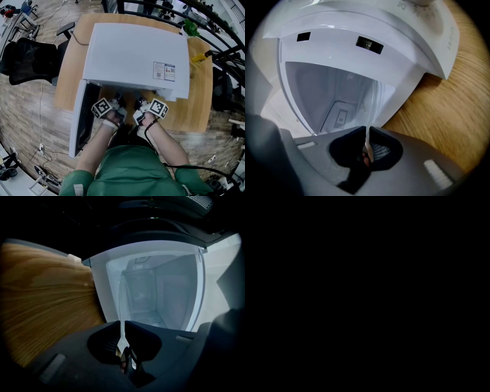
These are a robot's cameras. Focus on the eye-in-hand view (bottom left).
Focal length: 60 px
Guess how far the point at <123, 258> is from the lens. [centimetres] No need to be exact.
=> 8 centimetres
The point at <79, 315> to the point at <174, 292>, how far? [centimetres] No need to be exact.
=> 28 centimetres
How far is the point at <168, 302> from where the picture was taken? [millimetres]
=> 217 millimetres
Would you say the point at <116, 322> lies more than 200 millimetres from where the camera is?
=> No
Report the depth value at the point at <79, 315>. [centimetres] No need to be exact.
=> 8 centimetres
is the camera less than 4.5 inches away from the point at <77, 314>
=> Yes
